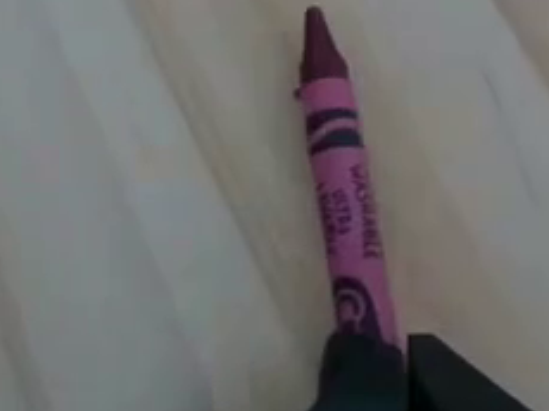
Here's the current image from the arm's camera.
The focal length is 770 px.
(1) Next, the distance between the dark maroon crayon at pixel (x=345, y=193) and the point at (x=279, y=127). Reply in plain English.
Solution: The 3D distance between the dark maroon crayon at pixel (x=345, y=193) and the point at (x=279, y=127) comes to 0.6 in.
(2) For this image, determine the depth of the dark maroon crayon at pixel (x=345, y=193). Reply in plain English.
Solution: The distance between the lens and the dark maroon crayon at pixel (x=345, y=193) is 3.8 in.
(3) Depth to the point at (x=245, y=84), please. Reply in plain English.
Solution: The distance between the lens and the point at (x=245, y=84) is 4.2 in.
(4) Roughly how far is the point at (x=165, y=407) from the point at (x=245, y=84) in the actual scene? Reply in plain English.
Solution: The vector from the point at (x=165, y=407) to the point at (x=245, y=84) has a length of 1.7 in.
